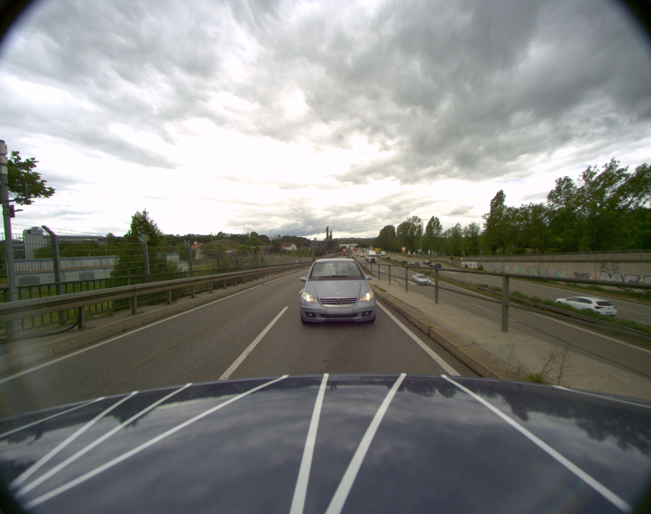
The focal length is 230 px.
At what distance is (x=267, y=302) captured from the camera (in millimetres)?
9158

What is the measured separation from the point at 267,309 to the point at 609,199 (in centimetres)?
5977

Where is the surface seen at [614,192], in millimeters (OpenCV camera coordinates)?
(47659, -11025, 37888)

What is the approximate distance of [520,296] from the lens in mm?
23889

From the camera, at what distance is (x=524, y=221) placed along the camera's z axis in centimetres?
4680

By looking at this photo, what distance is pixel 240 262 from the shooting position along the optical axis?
1580 centimetres

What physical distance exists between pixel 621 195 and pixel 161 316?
63.9m

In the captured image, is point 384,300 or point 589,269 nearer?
point 384,300

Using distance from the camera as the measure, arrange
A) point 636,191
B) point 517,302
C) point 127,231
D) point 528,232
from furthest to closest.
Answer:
point 528,232 → point 636,191 → point 517,302 → point 127,231

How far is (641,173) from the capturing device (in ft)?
122

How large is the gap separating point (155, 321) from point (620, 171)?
6517 cm

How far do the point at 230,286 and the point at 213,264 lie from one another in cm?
185

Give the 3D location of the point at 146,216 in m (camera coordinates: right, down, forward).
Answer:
(-8.72, -2.07, 11.05)

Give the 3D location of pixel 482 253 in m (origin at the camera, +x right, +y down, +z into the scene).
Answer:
(50.68, -2.04, 74.47)

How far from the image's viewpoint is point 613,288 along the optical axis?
2780 centimetres

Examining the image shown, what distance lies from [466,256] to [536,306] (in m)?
54.7

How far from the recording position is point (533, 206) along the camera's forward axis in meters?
50.7

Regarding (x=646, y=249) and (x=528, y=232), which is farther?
(x=528, y=232)

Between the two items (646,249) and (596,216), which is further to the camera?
(596,216)

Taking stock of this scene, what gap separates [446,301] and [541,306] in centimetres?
789

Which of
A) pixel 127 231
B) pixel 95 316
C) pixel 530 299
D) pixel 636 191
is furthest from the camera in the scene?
pixel 636 191

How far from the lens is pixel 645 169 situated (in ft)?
122

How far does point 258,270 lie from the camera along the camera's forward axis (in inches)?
744
